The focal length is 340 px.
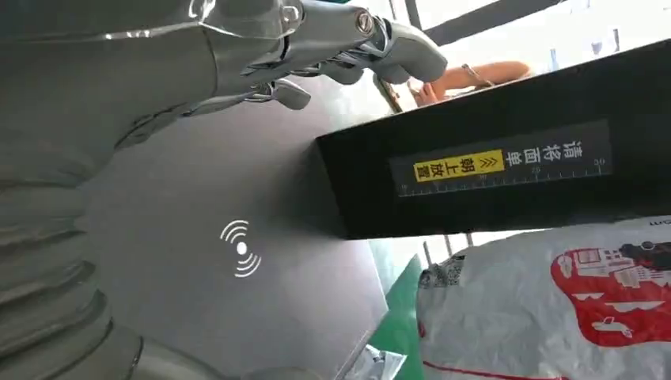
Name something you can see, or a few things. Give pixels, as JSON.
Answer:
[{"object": "black post", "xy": [506, 169]}]

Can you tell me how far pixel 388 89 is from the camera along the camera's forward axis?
2.263 feet

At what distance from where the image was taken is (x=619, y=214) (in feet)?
1.005

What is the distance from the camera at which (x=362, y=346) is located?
0.471m

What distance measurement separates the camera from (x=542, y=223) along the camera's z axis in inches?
13.52
